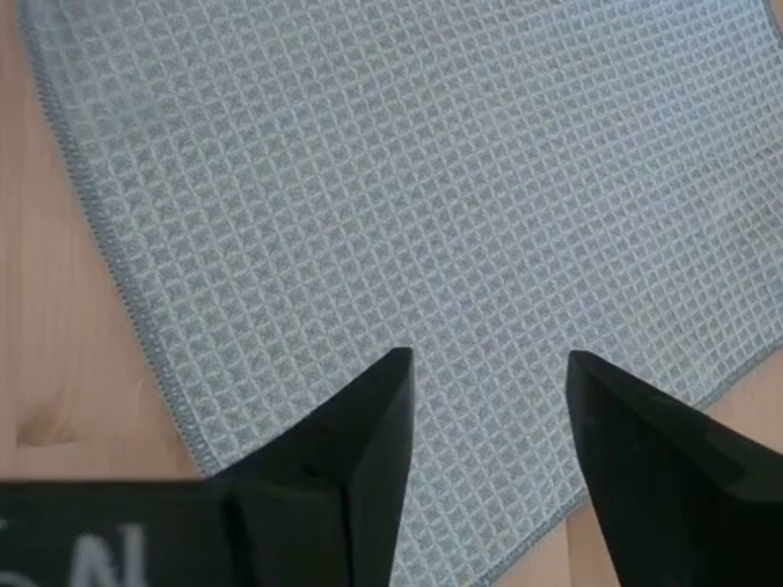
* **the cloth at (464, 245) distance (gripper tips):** 0.11 meters
